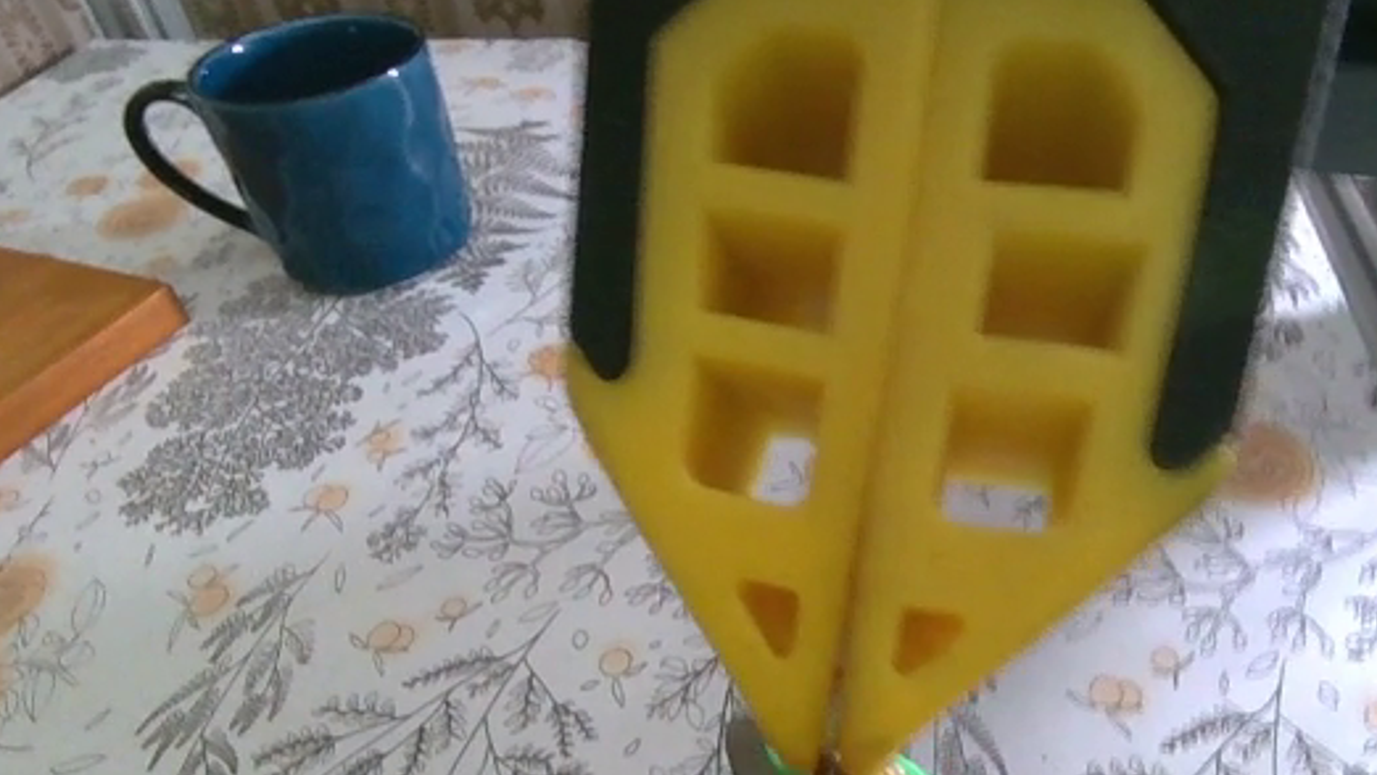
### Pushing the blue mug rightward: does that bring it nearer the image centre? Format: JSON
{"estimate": "yes"}

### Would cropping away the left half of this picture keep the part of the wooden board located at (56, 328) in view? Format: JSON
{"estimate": "no"}

